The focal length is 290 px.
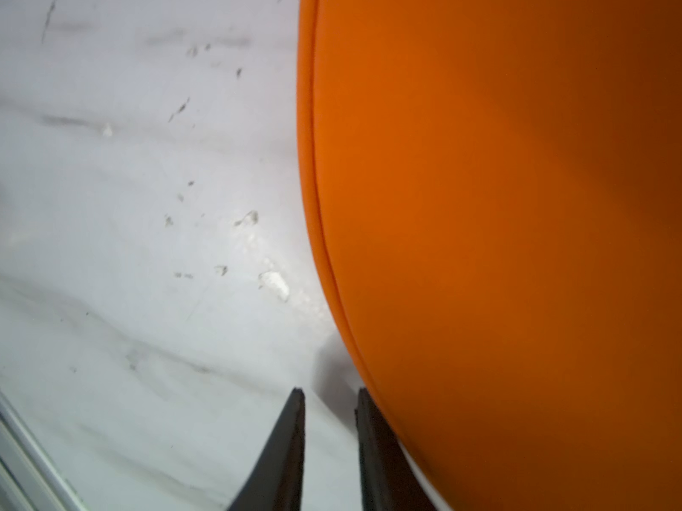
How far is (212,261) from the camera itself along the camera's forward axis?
106 mm

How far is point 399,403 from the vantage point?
8.4 centimetres

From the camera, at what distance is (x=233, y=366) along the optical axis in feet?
0.37

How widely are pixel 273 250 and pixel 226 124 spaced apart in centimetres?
4.3

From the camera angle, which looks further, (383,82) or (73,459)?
(73,459)

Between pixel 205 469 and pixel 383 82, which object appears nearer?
pixel 383 82

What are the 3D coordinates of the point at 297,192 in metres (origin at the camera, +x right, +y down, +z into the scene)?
(-0.015, -0.020, 0.092)

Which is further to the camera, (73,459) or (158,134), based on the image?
(73,459)

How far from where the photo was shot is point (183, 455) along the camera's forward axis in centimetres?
12.9

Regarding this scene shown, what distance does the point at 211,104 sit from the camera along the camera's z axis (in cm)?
9.5

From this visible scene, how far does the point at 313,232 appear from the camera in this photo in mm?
83

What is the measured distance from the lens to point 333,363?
10.1 centimetres

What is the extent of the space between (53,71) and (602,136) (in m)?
0.19

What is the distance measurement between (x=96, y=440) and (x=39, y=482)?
2.80 inches

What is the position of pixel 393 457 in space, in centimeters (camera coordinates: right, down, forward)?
(1.2, 4.4, 6.9)

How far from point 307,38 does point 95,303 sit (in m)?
0.14

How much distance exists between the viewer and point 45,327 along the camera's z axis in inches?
5.51
